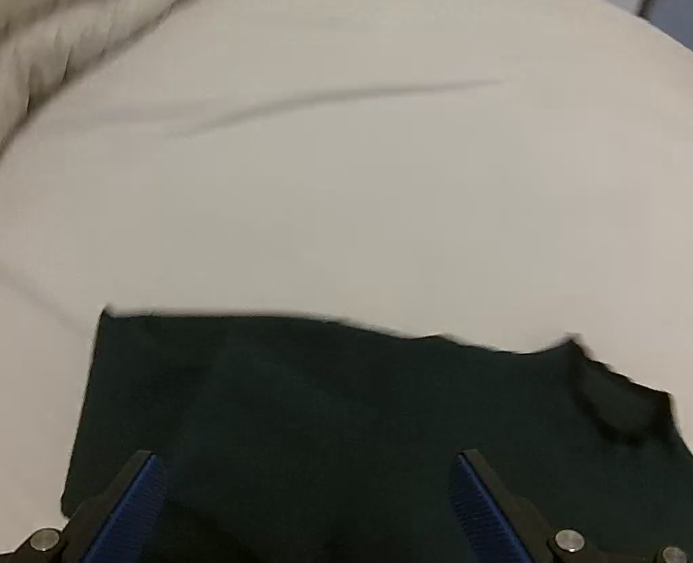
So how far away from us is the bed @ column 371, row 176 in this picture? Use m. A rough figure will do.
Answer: 0.33 m
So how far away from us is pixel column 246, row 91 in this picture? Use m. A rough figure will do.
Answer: 0.40 m
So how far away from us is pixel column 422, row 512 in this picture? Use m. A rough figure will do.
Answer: 0.20 m
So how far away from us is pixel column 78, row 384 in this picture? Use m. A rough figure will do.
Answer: 0.24 m
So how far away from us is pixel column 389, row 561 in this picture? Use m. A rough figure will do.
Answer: 0.18 m
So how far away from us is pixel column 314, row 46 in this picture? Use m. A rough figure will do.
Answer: 0.45 m
